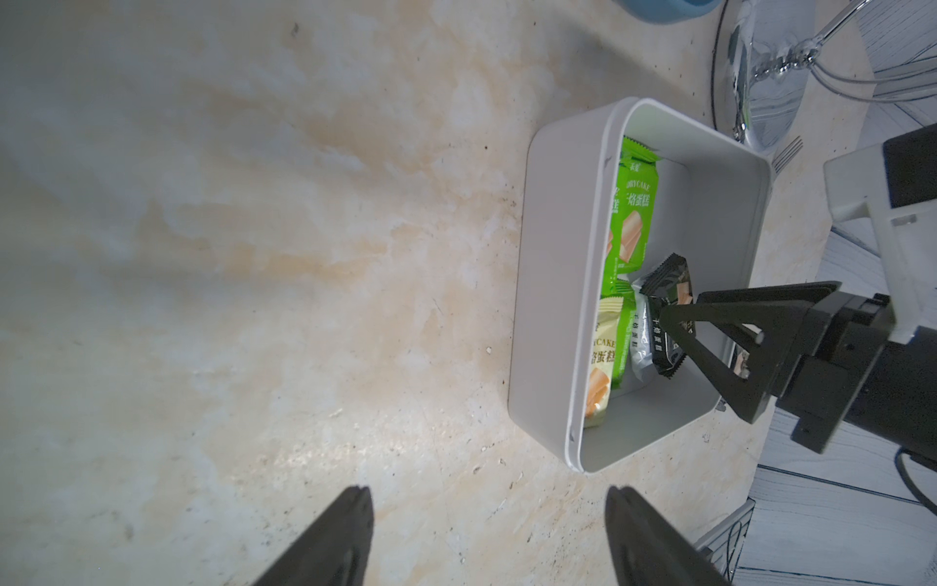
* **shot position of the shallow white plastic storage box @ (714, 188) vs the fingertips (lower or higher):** higher
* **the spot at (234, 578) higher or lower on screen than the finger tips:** lower
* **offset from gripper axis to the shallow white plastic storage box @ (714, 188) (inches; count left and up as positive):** [-7.1, 2.0]
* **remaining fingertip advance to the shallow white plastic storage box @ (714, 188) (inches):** 7.7
